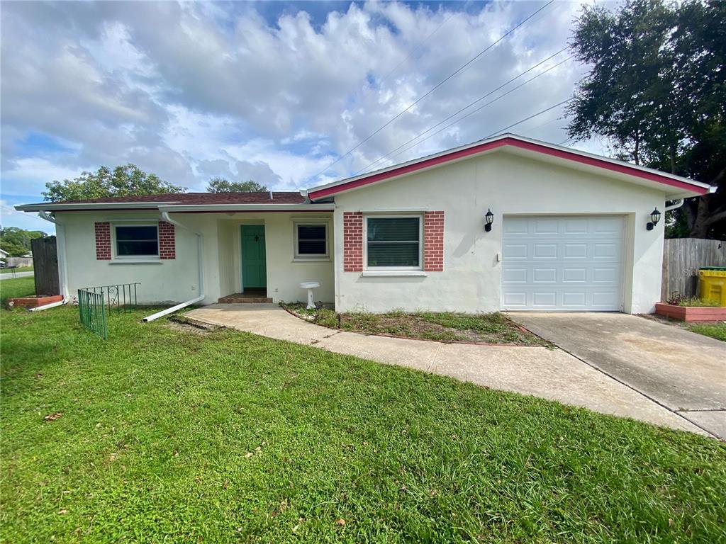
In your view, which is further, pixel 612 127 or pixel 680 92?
pixel 612 127

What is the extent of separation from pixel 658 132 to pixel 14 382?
21692 millimetres

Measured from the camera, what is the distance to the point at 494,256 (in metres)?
6.76

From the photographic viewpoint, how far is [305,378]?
3.53m

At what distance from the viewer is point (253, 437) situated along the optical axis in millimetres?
2434

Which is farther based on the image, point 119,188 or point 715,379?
point 119,188

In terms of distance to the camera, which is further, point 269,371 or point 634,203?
point 634,203

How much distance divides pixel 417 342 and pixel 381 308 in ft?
6.98

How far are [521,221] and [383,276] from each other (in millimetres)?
3502

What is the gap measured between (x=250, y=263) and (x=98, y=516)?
7.81 meters

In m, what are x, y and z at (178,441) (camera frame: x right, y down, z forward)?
(-1.51, 1.39, 2.38)

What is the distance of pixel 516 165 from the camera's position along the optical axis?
6672 millimetres

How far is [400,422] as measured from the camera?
103 inches

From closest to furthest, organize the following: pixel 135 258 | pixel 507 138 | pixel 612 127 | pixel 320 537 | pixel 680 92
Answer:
pixel 320 537
pixel 507 138
pixel 135 258
pixel 680 92
pixel 612 127

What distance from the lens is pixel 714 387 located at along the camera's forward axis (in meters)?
3.23

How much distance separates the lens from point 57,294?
8.36 m

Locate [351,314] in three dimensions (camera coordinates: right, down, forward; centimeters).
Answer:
(-28, 101, 696)

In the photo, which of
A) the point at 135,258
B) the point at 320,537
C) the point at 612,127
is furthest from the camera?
the point at 612,127

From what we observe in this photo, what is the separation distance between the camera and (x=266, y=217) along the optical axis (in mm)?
8031

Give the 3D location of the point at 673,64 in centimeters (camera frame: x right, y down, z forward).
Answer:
(1343, -896, 1254)

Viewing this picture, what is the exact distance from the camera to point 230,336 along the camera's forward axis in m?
5.25

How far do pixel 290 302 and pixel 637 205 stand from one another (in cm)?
878

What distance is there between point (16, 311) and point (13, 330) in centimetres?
275
